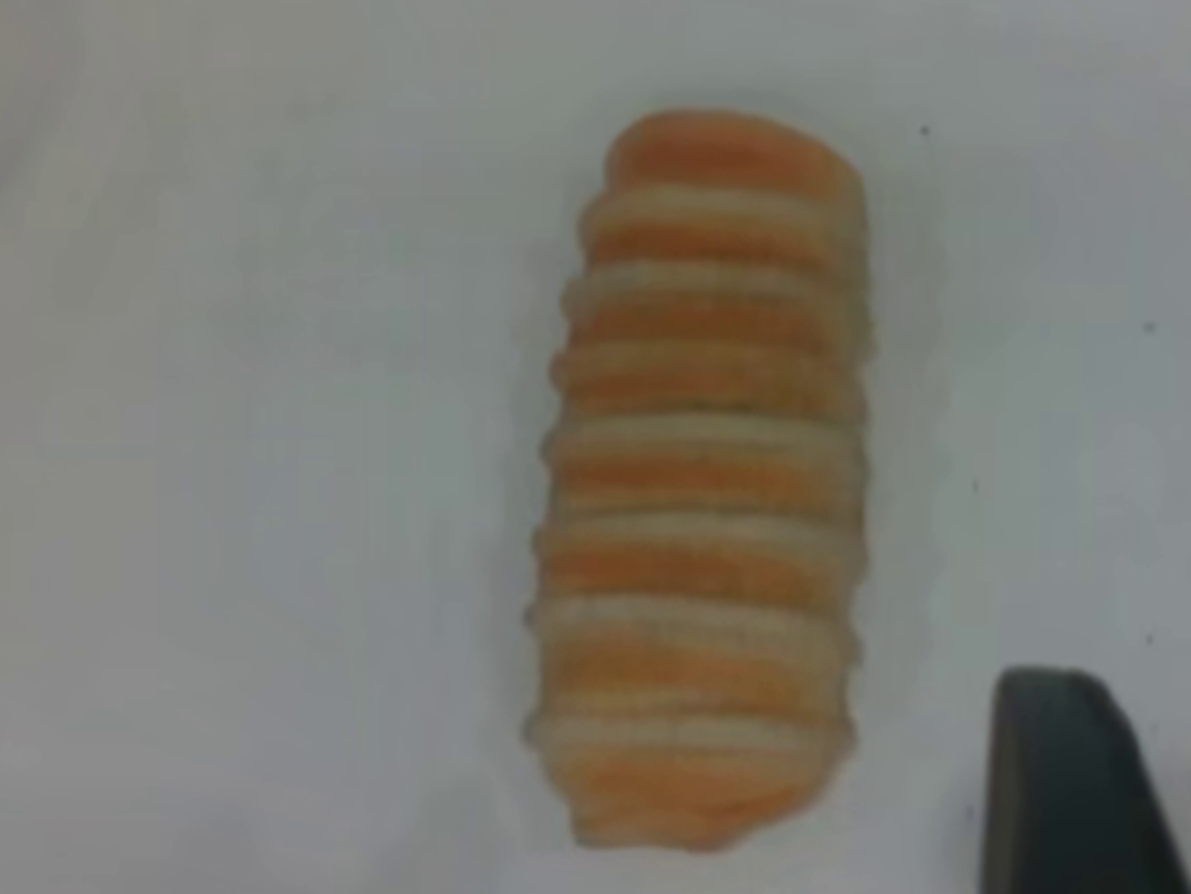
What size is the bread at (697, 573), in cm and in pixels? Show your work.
True size: about 14.2 cm
Edge pixels: (678, 847), (731, 114)
Size in the image = sqrt((731 - 678)^2 + (847 - 114)^2) = 735 px
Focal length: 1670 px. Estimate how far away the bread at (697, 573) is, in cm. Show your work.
Distance = focal length * true size / size in the image = 1670 * 14.2 / 735 = 32.3 cm
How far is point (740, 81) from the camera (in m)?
0.380
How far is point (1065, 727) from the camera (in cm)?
11.3
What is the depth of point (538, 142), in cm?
37.9
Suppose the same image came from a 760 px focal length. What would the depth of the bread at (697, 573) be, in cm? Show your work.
Distance = focal length * true size / size in the image = 760 * 14.2 / 735 = 14.7 cm
